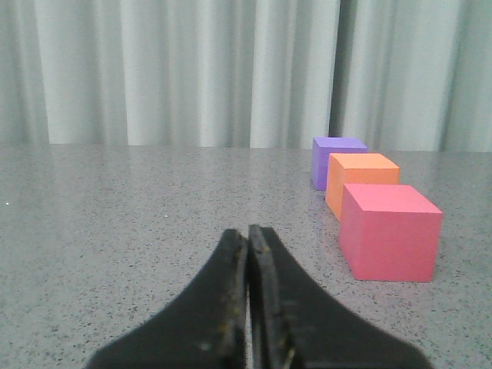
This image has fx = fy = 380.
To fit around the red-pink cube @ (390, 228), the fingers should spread 8.0 centimeters.
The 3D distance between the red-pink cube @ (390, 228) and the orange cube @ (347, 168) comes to 10.9 centimeters.
